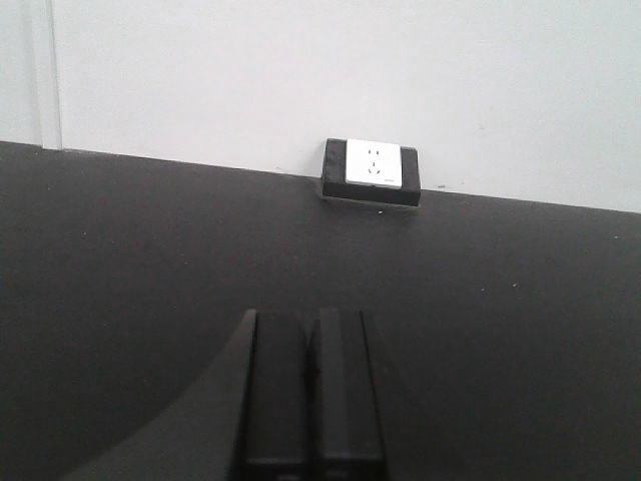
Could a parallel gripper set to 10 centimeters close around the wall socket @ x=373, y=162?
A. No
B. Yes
B
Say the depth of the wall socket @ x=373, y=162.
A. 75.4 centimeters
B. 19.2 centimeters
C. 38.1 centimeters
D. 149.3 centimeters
A
